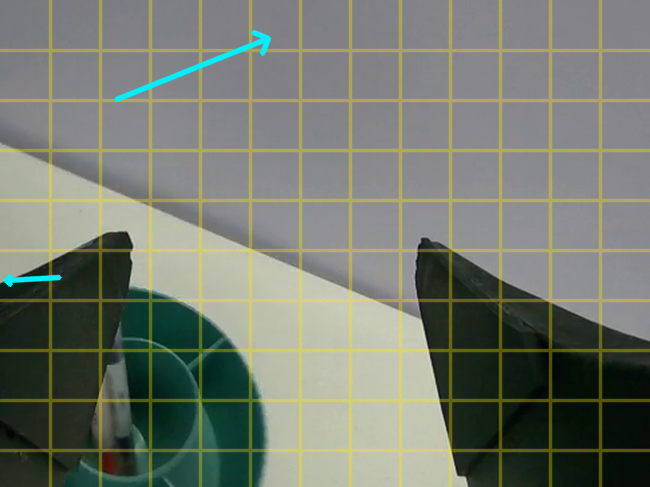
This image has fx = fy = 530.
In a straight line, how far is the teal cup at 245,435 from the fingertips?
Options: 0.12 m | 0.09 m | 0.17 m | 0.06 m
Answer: 0.17 m
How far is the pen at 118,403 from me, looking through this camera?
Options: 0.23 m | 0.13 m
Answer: 0.23 m
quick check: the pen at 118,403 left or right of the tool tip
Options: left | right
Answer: left
